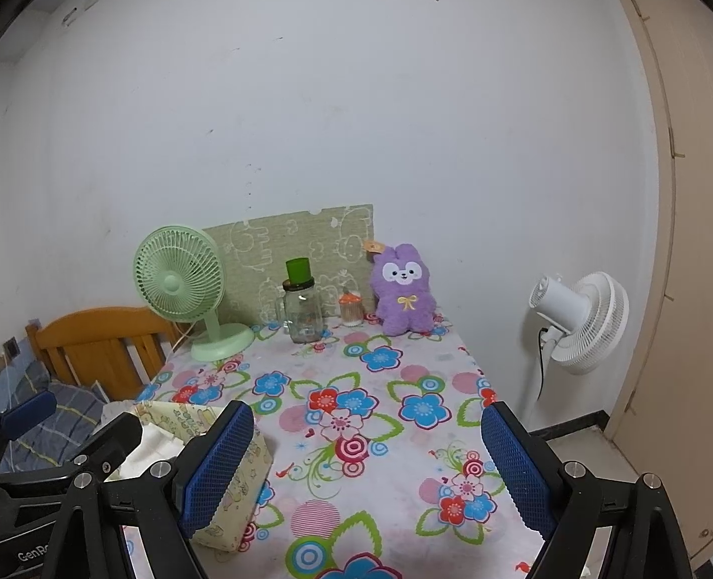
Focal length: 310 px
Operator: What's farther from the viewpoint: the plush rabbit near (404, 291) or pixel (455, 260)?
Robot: pixel (455, 260)
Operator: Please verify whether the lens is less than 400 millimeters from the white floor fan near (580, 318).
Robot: no
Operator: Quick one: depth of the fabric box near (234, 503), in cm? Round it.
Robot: about 25 centimeters
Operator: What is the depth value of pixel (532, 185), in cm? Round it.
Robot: about 72 centimeters
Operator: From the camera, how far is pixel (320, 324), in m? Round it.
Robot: about 0.70 meters
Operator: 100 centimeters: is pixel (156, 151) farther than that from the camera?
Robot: no
